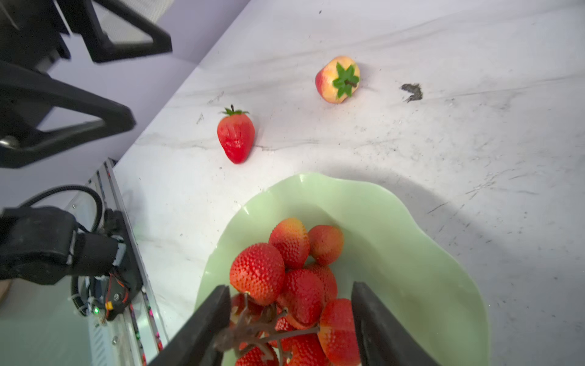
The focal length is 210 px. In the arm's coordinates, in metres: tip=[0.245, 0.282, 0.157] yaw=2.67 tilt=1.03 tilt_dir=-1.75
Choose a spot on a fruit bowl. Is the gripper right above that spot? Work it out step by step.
Fruit bowl: at (419, 281)
Where the gripper would land: (326, 295)
Gap right in the image ≈ 0.063 m
Gap up in the image ≈ 0.007 m
Image right, in the arm's axes = (cos(yaw), sin(yaw)) = (cos(2.67), sin(2.67)) = (-0.891, 0.454)
Image up, in the arm's axes = (-sin(yaw), cos(yaw)) = (-0.454, -0.891)
Move = gap right × image right + gap up × image up = 0.063 × (-0.891, 0.454) + 0.007 × (-0.454, -0.891) = (-0.059, 0.022) m
Target = tip + move = (0.245, 0.282) + (-0.059, 0.022) = (0.186, 0.304) m
Length of the move = √((-0.059)² + 0.022²) = 0.063 m
Lined up (within 0.02 m)? 0.063 ≥ 0.02, so no
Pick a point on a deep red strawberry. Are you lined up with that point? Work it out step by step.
Deep red strawberry: at (301, 296)
Where the gripper would land: (326, 295)
Gap right in the image ≈ -0.013 m
Gap up in the image ≈ -0.001 m
Image right, in the arm's axes = (cos(yaw), sin(yaw)) = (cos(2.67), sin(2.67)) = (-0.891, 0.454)
Image up, in the arm's axes = (-sin(yaw), cos(yaw)) = (-0.454, -0.891)
Move = gap right × image right + gap up × image up = -0.013 × (-0.891, 0.454) + (-0.001) × (-0.454, -0.891) = (0.012, -0.005) m
Target = tip + move = (0.245, 0.282) + (0.012, -0.005) = (0.257, 0.277) m
Length of the move = √(0.012² + (-0.005)²) = 0.013 m
Lined up (within 0.02 m)? 0.013 < 0.02, so yes
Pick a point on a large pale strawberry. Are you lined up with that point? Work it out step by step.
Large pale strawberry: at (257, 272)
Where the gripper would land: (326, 295)
Gap right in the image ≈ -0.033 m
Gap up in the image ≈ 0.011 m
Image right, in the arm's axes = (cos(yaw), sin(yaw)) = (cos(2.67), sin(2.67)) = (-0.891, 0.454)
Image up, in the arm's axes = (-sin(yaw), cos(yaw)) = (-0.454, -0.891)
Move = gap right × image right + gap up × image up = -0.033 × (-0.891, 0.454) + 0.011 × (-0.454, -0.891) = (0.024, -0.025) m
Target = tip + move = (0.245, 0.282) + (0.024, -0.025) = (0.269, 0.257) m
Length of the move = √(0.024² + (-0.025)²) = 0.035 m
Lined up (within 0.02 m)? 0.035 ≥ 0.02, so no
